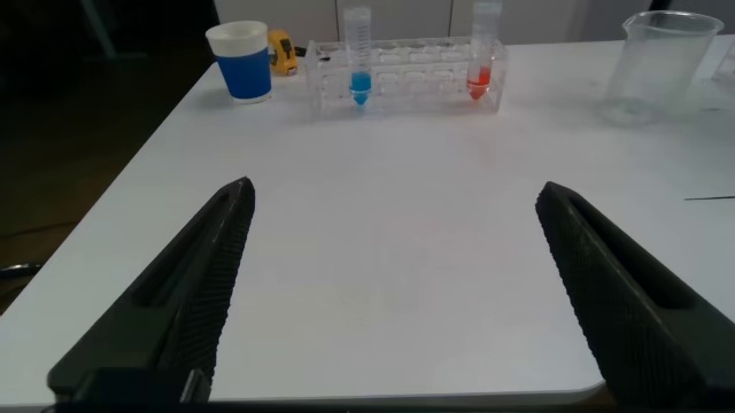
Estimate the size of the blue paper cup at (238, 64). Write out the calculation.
True size ≈ 10.6 cm
Edge pixels: (235, 22), (241, 102)
Size in pixels = √((241 − 235)² + (102 − 22)²) = 80 px
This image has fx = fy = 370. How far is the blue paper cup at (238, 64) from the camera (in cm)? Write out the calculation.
Depth = focal length × true size ÷ size in pixels = 370 × 10.6 ÷ 80 = 49.0 cm
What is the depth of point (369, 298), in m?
0.267
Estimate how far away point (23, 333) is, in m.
0.260
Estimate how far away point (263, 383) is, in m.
0.224
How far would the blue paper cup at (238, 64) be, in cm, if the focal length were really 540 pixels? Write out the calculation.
Depth = focal length × true size ÷ size in pixels = 540 × 10.6 ÷ 80 = 71.5 cm
